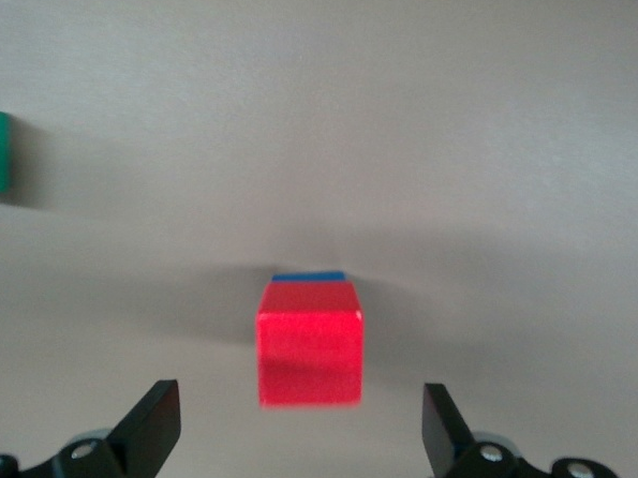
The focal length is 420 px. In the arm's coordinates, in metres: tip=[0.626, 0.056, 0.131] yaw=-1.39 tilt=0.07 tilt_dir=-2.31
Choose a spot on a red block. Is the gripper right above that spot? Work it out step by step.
Red block: at (310, 322)
Where the gripper would land: (306, 347)
Error right in the picture ~ 0.003 m
Error up in the picture ~ 0.014 m
Picture right, in the arm's axes = (cos(yaw), sin(yaw)) = (cos(-1.39), sin(-1.39)) = (0.180, -0.984)
Picture up, in the arm's axes = (-sin(yaw), cos(yaw)) = (0.984, 0.180)
Move = error right * picture right + error up * picture up = 0.003 * (0.180, -0.984) + 0.014 * (0.984, 0.180) = (0.014, 0.000) m
Goal = tip + move = (0.626, 0.056) + (0.014, 0.000) = (0.640, 0.056) m
Length of the move = sqrt(0.014**2 + 0.000**2) = 0.014 m
Lined up (within 0.02 m)? 0.014 < 0.02, so yes
